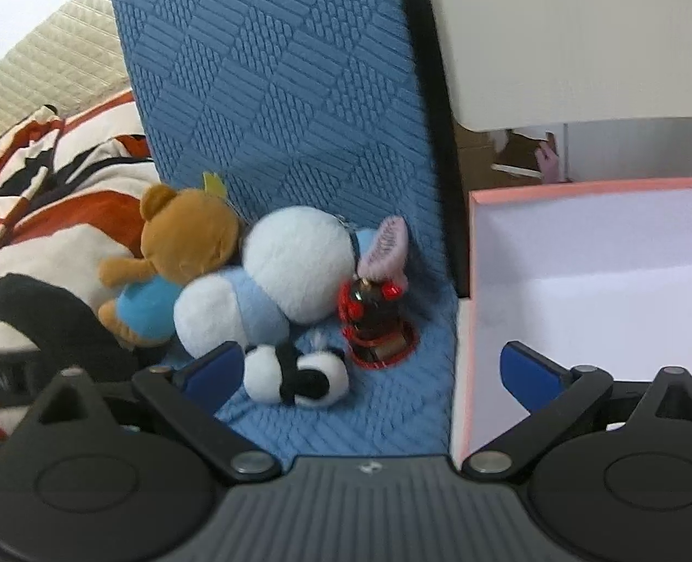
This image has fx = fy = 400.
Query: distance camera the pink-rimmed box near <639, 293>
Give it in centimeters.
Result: Roughly 35.6cm.
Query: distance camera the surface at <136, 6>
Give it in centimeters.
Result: Roughly 35.6cm.
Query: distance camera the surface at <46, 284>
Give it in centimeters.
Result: Roughly 40.4cm.
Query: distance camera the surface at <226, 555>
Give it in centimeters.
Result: Roughly 4.1cm.
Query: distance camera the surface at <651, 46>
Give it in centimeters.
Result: Roughly 25.4cm.
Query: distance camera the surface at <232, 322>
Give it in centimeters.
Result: Roughly 39.5cm.
